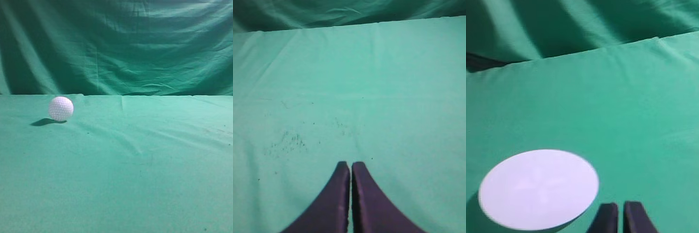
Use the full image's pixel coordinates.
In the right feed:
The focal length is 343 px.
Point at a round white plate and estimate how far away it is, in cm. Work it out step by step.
Position in the image: (538, 188)
Opposite edges: (479, 200), (598, 179)
Size in pixels = √((598 − 479)² + (200 − 179)²) = 121 px
Physical size ≈ 11.7 cm
Distance from the camera = focal length × physical size / size in pixels = 343 × 11.7 / 121 = 33.2 cm
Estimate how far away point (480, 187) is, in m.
0.376
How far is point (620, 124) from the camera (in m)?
0.449
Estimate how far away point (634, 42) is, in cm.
70.2
